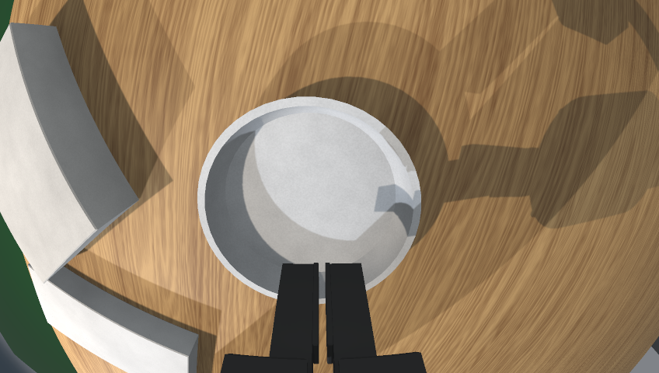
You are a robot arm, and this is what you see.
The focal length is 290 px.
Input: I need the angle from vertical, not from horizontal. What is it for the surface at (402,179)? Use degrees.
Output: 12°
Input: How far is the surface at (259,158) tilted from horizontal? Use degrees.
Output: 0°
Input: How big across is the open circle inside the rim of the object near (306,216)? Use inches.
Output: 3.6in
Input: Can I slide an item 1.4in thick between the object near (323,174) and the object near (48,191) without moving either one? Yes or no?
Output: yes
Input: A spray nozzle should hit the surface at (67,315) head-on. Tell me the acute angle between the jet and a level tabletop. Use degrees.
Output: 90°
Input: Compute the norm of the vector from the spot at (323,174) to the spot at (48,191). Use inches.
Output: 5.8in
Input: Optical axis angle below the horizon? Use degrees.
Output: 71°
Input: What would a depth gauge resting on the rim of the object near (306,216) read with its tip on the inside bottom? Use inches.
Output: 0.7in
